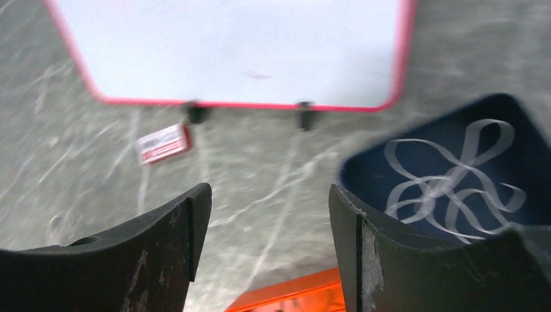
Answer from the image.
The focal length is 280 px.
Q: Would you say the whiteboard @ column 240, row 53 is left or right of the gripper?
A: Left, judging by the image.
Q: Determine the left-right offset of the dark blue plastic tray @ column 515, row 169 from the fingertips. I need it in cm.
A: 25.6 cm to the right, approximately.
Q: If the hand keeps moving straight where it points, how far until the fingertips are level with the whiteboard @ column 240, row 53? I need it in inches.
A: Roughly 8.1 in.
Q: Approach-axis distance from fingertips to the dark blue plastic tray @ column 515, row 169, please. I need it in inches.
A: Close to 3.9 in.
